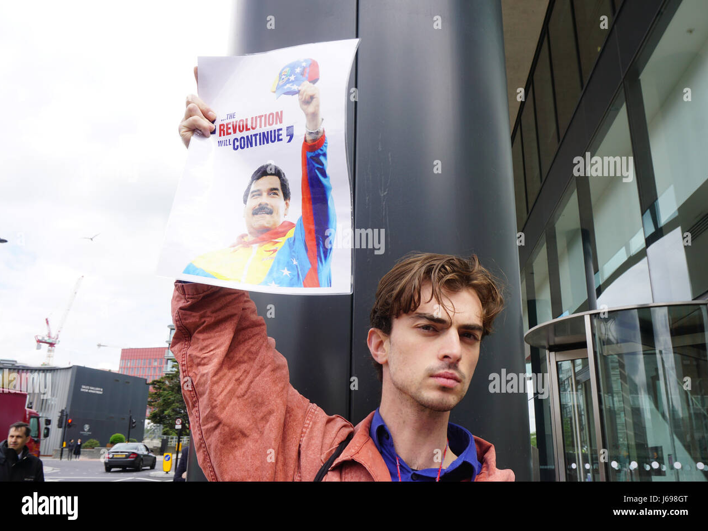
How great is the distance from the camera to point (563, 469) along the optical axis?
29.8ft

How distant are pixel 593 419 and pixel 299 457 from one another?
7579 mm

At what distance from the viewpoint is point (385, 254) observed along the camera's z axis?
2185 mm

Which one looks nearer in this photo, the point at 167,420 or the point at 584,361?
the point at 584,361

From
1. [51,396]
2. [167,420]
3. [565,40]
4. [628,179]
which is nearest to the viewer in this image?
[628,179]

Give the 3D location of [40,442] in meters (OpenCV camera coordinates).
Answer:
(-8.32, 4.71, 14.08)

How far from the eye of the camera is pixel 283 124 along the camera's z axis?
180 cm

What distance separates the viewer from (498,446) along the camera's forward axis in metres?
2.06

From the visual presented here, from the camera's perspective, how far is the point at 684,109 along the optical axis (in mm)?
6174

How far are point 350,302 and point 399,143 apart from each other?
2.41 feet

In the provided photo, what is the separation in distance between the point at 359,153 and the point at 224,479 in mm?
1406

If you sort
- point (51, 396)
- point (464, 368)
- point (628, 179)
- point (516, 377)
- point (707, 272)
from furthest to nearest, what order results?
point (51, 396) > point (628, 179) > point (707, 272) > point (516, 377) > point (464, 368)

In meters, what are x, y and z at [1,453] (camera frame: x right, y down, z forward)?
(-2.61, 1.39, 3.93)

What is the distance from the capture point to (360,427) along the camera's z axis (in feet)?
5.94

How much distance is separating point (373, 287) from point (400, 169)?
53cm

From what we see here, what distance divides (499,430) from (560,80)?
11362mm

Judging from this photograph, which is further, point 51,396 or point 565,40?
point 51,396

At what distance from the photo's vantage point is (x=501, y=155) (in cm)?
243

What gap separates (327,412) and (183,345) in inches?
24.8

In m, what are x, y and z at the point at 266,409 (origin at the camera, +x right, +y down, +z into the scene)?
(-0.29, 0.49, 1.79)

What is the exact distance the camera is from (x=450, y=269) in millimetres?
1785

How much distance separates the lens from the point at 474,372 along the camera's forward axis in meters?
2.10

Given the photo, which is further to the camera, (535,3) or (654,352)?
(535,3)
